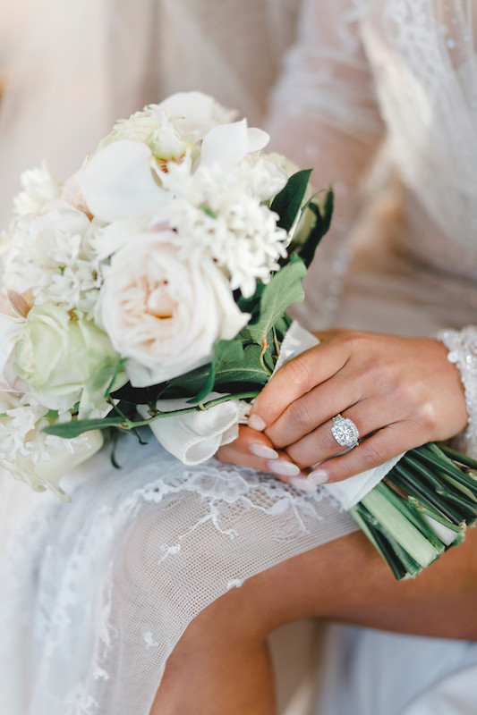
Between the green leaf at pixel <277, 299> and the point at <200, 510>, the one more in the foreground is the green leaf at pixel <277, 299>.
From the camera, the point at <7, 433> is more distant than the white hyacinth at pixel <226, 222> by 9 centimeters.
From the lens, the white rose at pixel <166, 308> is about 49 centimeters away.
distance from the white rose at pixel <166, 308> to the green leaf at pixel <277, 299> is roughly 10 centimeters
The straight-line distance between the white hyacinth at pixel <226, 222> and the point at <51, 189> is 22 centimeters.
